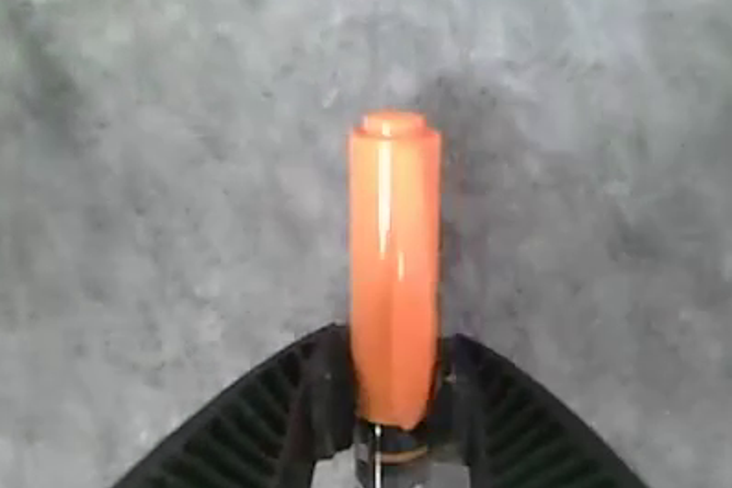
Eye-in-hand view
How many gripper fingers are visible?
There are two gripper fingers visible.
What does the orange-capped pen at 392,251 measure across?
1.2 cm
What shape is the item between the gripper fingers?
Long and roughly cylindrical
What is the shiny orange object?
A cap, likely of a marker or highlighter
